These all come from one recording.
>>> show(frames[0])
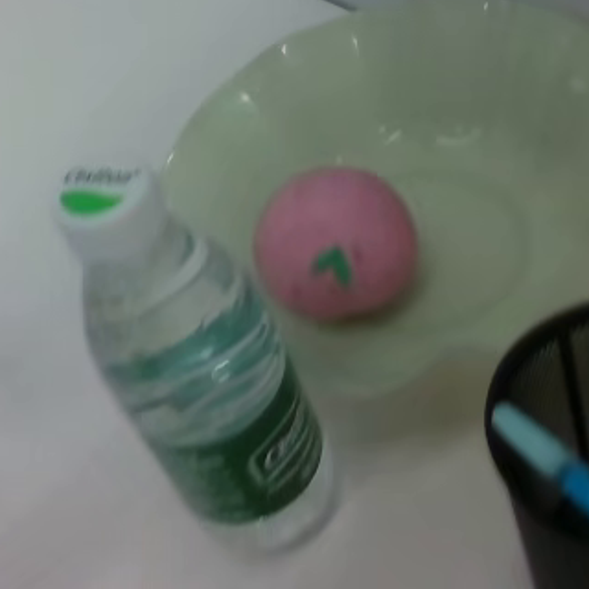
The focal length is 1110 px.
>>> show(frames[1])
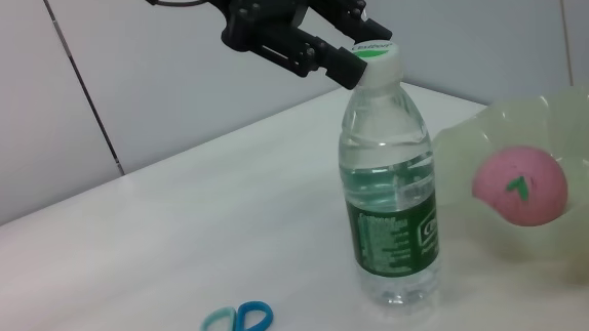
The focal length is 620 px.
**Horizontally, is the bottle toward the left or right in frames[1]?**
right

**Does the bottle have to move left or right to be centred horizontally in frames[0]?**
right

